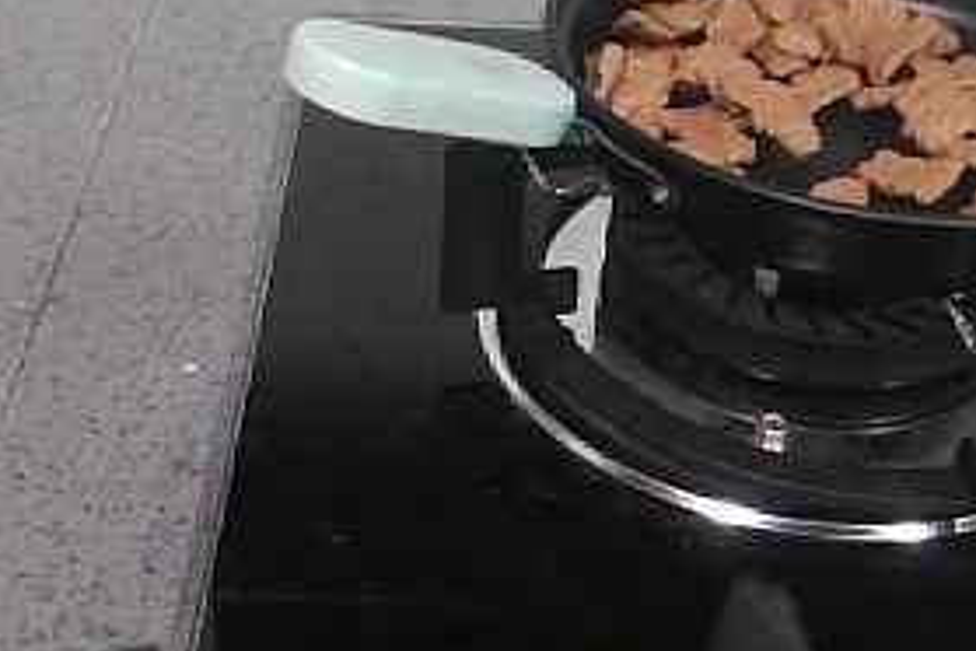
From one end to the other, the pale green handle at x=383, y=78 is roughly 61 mm.
